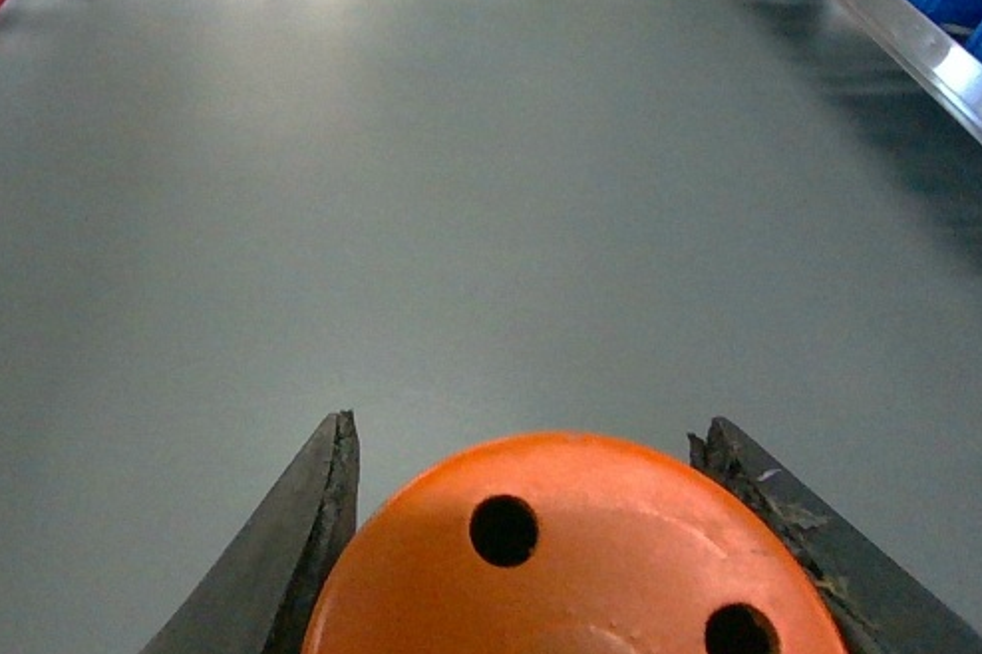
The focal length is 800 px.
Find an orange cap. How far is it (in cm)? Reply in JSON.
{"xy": [545, 565], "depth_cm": 6.6}
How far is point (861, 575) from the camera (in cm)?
7.0
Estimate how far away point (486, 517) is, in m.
0.069
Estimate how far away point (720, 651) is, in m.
0.065
